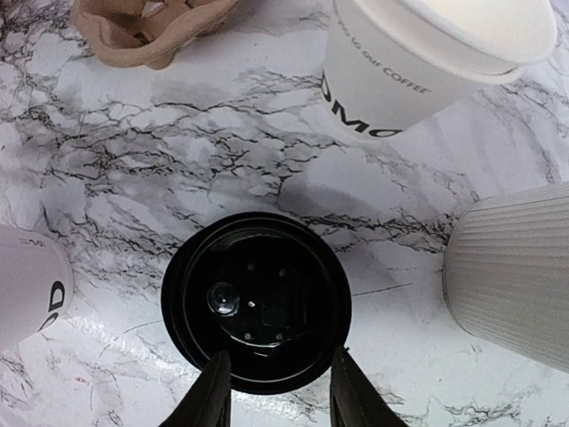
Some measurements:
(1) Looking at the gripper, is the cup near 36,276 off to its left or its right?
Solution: Left.
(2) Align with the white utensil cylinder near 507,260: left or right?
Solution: Right.
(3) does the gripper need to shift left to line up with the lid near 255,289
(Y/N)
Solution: Y.
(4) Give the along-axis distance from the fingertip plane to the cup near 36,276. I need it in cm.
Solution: Around 3.9cm.
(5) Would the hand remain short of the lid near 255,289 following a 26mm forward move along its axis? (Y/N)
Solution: Y.
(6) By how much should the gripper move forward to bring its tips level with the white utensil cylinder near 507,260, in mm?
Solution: Around 40mm.
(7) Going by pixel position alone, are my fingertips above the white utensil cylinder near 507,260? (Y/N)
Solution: N.
